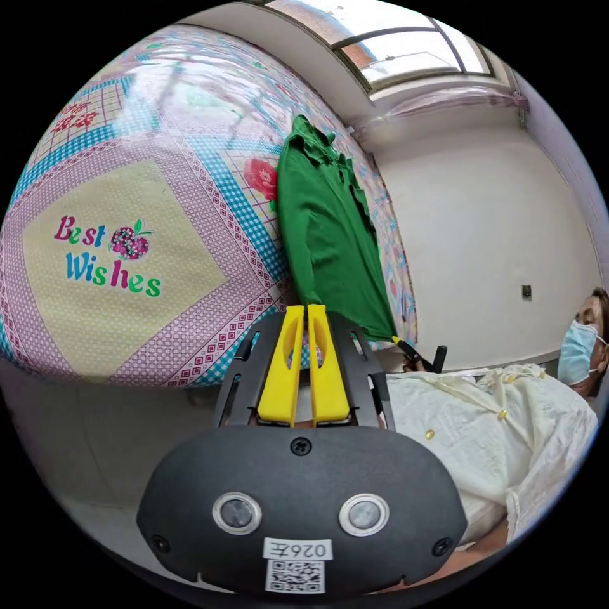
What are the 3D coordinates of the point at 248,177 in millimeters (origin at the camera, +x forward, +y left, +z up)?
(228, 91, 210)

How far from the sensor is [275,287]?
0.25 metres

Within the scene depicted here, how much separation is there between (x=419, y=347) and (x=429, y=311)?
12.49 inches

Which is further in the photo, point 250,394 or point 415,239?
point 415,239

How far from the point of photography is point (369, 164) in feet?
4.82

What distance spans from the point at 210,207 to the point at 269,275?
120 mm

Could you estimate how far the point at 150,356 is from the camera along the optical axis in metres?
0.12

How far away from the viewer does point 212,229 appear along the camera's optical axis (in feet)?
0.59

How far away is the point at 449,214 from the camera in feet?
3.75

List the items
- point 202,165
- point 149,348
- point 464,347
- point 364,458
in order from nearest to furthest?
point 364,458 → point 149,348 → point 202,165 → point 464,347

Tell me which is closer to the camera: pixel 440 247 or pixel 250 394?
pixel 250 394

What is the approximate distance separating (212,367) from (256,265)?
0.453 ft

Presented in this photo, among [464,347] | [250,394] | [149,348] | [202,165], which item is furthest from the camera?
[464,347]

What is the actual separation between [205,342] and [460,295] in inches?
65.24

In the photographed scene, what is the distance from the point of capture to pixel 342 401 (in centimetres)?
6.7

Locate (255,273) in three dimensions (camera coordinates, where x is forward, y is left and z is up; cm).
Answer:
(22.6, 6.7, 4.9)

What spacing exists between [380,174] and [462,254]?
1.23 meters

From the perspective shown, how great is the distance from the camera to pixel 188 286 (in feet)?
0.51

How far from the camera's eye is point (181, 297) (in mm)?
150

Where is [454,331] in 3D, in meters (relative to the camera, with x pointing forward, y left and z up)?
(1.145, -1.189, -0.168)

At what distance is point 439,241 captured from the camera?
4.031ft

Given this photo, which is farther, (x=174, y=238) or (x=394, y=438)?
(x=174, y=238)

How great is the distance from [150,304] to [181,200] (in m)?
0.12
